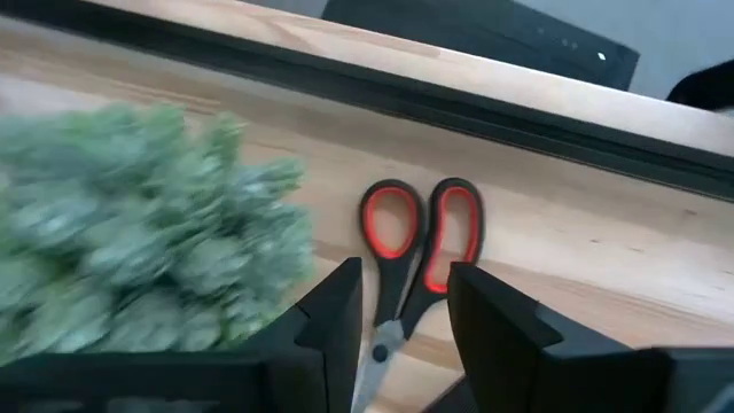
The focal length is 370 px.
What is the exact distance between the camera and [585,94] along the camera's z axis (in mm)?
189

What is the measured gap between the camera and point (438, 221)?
0.20 meters

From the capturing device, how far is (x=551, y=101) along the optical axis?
0.19m

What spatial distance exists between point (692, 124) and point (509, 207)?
0.10 m

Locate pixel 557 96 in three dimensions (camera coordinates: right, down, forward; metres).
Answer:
(0.094, -0.056, 0.191)

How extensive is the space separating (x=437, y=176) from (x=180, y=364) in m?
0.18

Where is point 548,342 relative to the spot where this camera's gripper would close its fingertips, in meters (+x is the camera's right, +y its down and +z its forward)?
(0.017, 0.003, -0.050)

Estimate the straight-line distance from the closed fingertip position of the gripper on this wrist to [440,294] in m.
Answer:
0.10

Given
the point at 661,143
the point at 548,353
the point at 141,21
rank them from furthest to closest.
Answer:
1. the point at 141,21
2. the point at 661,143
3. the point at 548,353

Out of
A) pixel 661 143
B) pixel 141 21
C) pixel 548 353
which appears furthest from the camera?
pixel 141 21

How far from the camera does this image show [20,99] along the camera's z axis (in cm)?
23.7

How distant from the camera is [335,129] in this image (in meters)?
0.21

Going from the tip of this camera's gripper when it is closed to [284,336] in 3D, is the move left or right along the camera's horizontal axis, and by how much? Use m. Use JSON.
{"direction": "left", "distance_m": 0.026}

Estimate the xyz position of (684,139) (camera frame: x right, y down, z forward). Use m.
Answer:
(0.154, -0.033, 0.184)

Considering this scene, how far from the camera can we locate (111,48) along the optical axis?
0.737 ft

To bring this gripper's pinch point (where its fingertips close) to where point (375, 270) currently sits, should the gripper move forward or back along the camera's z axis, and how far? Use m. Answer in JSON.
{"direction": "forward", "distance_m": 0.106}

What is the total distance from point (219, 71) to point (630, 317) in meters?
0.27

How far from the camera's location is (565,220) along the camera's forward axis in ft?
0.65

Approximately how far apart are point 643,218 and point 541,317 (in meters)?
0.17

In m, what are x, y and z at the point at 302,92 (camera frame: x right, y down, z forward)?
(-0.042, -0.064, 0.209)

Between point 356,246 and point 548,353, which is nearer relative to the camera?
point 548,353

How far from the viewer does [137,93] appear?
0.23 metres

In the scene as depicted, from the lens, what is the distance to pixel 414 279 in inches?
8.22

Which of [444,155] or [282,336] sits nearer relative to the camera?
[282,336]

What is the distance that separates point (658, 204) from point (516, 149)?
0.08 meters

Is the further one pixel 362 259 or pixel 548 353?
pixel 362 259

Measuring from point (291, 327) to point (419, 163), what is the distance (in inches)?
5.98
